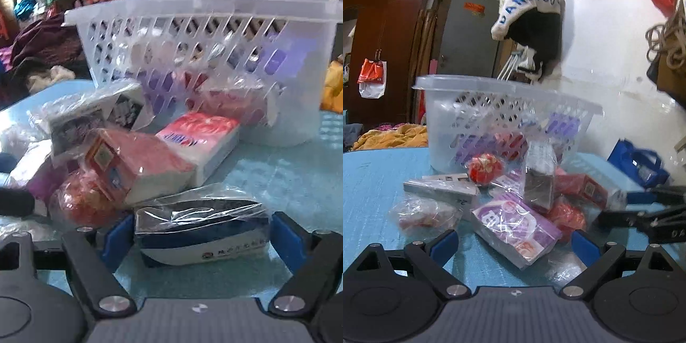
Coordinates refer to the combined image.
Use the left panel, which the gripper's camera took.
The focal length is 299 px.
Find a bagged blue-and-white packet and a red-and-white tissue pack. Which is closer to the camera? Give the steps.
Bagged blue-and-white packet: at (204, 234), depth ≈ 12.3 cm
Red-and-white tissue pack: at (204, 139), depth ≈ 22.7 cm
Depths: 12.3 < 22.7
Closer: bagged blue-and-white packet
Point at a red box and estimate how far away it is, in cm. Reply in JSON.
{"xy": [132, 167], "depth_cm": 15.5}
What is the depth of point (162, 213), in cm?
13.1
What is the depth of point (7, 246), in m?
0.07
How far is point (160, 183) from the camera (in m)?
0.17
